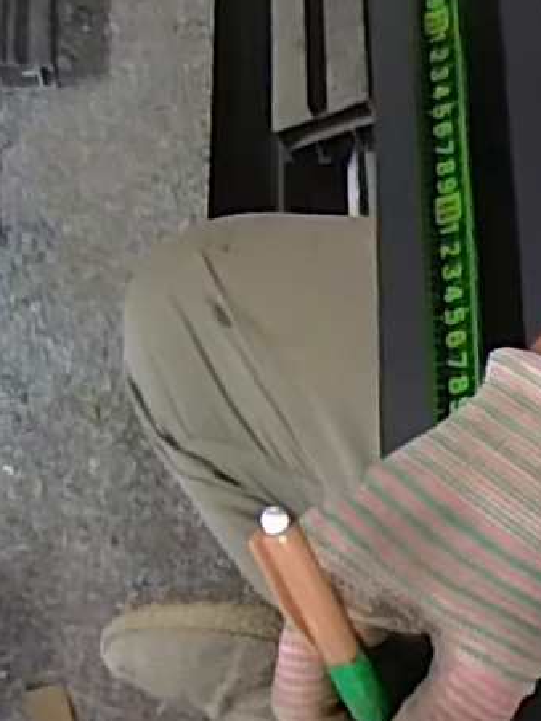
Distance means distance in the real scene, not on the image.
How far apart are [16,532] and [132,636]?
18.0 cm

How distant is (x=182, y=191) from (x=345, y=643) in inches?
26.82

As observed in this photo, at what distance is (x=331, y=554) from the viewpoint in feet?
0.98

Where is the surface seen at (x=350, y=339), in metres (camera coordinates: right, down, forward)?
(0.036, -0.009, 0.488)

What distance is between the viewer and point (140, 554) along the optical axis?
754mm

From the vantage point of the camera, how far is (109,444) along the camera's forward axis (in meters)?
0.80

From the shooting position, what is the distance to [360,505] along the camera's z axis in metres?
0.30

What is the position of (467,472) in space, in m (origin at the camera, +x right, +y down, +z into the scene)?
(0.055, 0.032, 0.301)

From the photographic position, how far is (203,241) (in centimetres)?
54.7

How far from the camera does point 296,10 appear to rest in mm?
891

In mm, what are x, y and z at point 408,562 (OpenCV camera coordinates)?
(38, 55, 292)

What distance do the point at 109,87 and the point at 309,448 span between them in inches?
24.26

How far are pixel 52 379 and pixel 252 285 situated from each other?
14.57 inches

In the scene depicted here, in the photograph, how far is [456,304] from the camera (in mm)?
419

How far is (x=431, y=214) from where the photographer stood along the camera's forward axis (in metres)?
0.44

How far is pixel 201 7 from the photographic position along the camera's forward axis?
1.05m

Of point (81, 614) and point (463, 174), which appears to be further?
point (81, 614)

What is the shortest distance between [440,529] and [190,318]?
0.26m

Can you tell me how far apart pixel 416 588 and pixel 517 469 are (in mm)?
43
